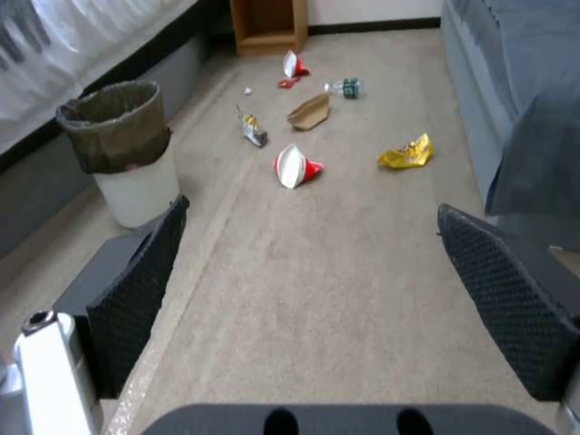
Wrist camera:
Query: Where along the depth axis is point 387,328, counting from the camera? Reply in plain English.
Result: 57.1 centimetres from the camera.
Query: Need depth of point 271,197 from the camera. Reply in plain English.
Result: It's 88.6 centimetres away.
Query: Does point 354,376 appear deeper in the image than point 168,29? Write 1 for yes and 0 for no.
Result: 0
